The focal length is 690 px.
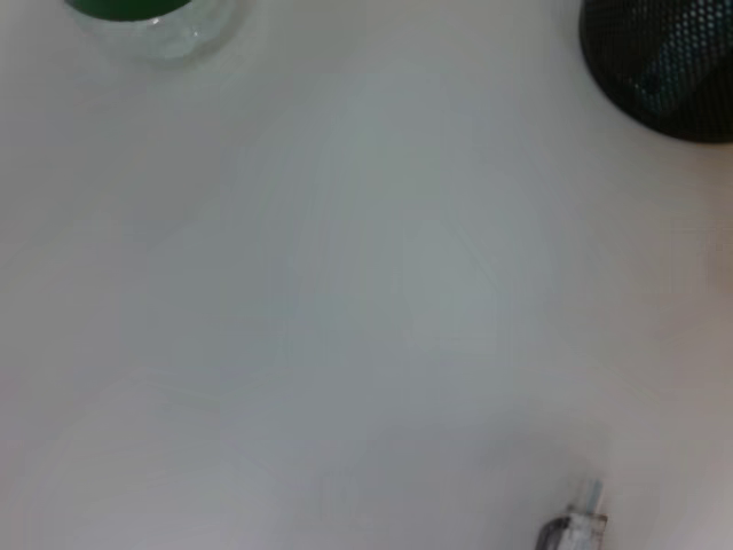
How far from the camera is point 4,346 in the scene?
0.694 ft

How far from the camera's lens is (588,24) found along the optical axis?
8.63 inches

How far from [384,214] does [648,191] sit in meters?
0.082

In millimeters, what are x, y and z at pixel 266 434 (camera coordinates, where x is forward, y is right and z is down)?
(203, -32, 46)

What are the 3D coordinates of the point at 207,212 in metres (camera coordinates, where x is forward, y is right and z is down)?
(0.219, -0.052, -0.020)

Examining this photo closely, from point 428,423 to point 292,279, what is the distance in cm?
6.0

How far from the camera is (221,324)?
211 millimetres

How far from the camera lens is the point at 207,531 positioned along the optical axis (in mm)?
198

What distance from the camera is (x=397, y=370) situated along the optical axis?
0.677ft

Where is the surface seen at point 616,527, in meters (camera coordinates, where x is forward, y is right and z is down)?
(0.195, 0.068, 0.070)

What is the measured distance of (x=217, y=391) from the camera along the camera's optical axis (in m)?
0.207

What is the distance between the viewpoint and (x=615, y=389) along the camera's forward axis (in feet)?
0.668

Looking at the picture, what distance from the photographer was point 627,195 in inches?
8.54

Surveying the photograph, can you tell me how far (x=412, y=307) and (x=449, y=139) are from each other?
2.22 inches

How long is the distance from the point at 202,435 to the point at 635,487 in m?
0.125

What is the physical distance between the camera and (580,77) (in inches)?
8.90

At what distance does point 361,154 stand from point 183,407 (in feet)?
0.313

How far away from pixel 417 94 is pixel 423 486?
12.3 centimetres
